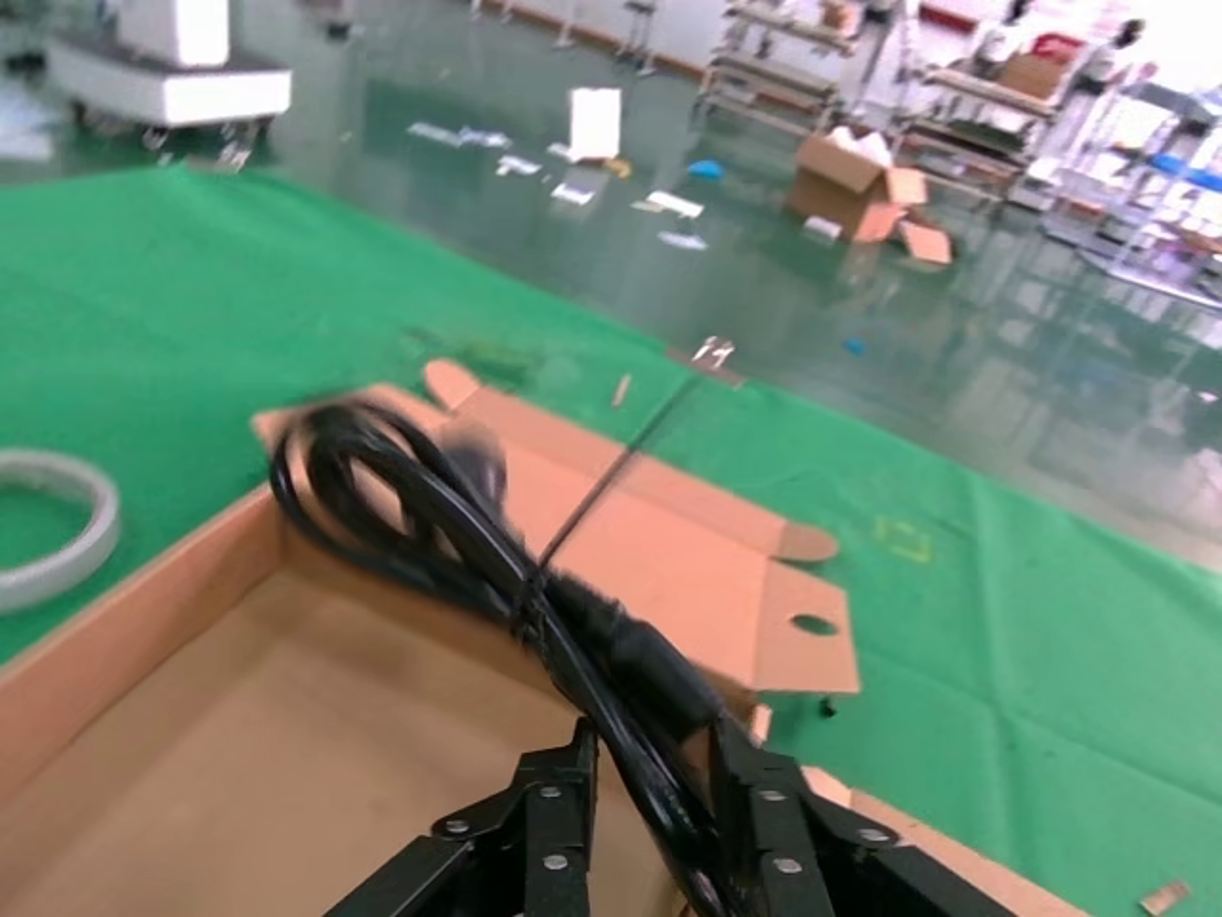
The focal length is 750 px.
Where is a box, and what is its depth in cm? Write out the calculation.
Location: (842, 186)
Edge pixels: (797, 174), (903, 213)
Size in pixels = √((903 − 797)² + (213 − 174)²) = 113 px
Actual size ≈ 60.6 cm
Distance from the camera = focal length × actual size ÷ size in pixels = 750 × 60.6 ÷ 113 = 402.2 cm
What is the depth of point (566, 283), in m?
2.845
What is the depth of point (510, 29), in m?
6.428
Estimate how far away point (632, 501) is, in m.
0.482
